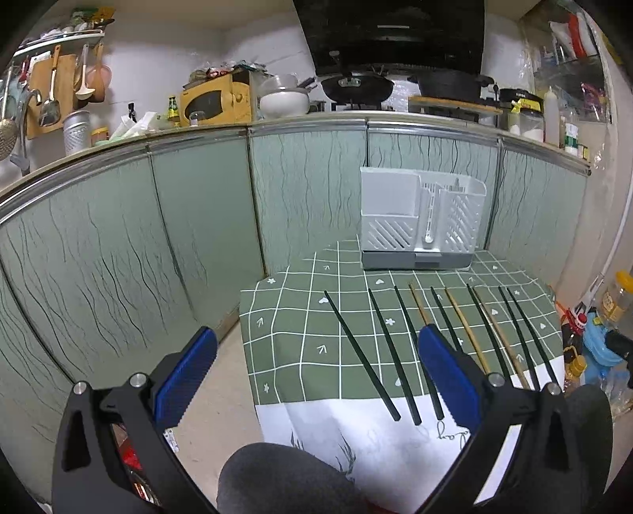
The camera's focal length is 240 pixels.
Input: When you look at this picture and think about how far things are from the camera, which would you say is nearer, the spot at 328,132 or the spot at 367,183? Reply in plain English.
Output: The spot at 367,183, by the look of it.
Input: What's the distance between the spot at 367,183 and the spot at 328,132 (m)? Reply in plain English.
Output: roughly 0.438 m
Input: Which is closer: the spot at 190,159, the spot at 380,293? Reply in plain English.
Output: The spot at 380,293, by the look of it.
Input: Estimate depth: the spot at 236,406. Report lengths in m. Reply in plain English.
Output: 0.655 m or so.
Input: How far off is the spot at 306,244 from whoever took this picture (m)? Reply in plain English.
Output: That's 0.976 m.
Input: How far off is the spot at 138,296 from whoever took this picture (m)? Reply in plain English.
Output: That's 0.500 m.
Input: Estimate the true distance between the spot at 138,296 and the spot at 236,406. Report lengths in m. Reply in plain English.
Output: Looks like 0.454 m.
